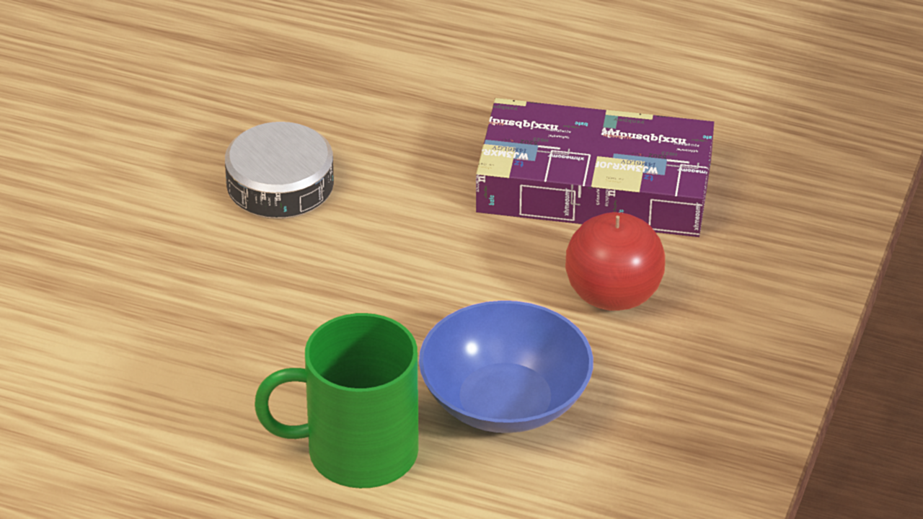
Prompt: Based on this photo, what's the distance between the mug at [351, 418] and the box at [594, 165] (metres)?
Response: approx 0.35 metres

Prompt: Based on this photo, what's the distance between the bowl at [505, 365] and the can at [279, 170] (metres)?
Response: approx 0.26 metres

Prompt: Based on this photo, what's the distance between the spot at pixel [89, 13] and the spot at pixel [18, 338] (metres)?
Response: approx 0.40 metres

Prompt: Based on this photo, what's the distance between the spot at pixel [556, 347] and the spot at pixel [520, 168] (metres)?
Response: approx 0.18 metres

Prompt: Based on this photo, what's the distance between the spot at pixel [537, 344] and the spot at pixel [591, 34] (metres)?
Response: approx 0.40 metres

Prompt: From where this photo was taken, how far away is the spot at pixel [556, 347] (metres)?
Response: About 2.06 metres.

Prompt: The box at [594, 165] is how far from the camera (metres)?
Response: Roughly 2.18 metres from the viewpoint.

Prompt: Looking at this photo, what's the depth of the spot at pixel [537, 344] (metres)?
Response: It's 2.07 metres away.

